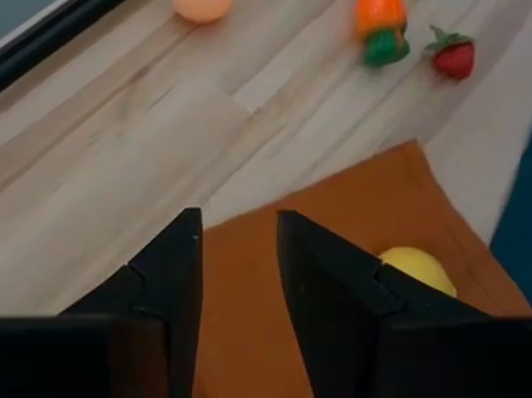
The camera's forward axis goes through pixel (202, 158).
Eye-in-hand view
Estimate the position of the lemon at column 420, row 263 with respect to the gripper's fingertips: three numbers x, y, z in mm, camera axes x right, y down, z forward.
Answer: (136, 51, 182)
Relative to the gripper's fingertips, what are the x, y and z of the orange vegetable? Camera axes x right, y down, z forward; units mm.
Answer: (140, -146, 257)
